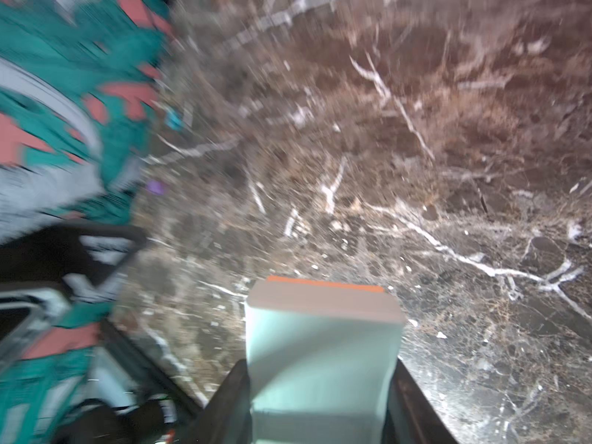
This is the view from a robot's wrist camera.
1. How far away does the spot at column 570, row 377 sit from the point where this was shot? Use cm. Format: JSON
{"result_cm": 19.2}
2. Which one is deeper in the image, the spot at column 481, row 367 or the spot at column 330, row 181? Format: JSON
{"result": "spot at column 330, row 181"}
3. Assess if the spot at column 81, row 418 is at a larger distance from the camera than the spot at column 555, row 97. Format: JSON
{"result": true}
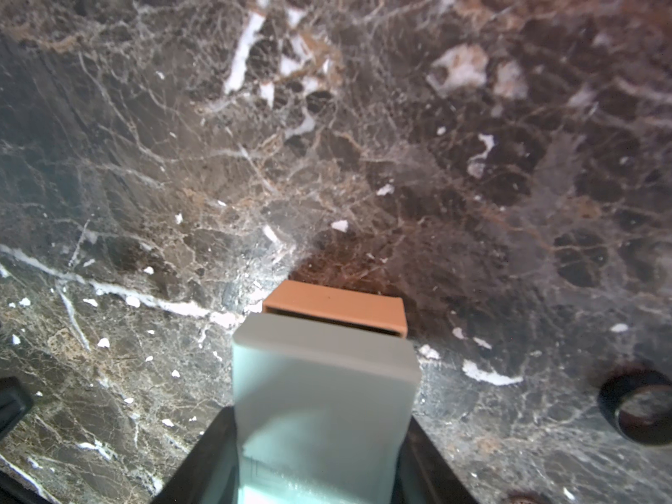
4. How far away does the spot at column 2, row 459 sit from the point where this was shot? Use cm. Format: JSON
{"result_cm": 18.7}
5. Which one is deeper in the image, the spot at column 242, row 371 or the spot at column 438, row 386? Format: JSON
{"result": "spot at column 438, row 386"}
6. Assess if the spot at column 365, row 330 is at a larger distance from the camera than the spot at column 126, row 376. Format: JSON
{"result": false}
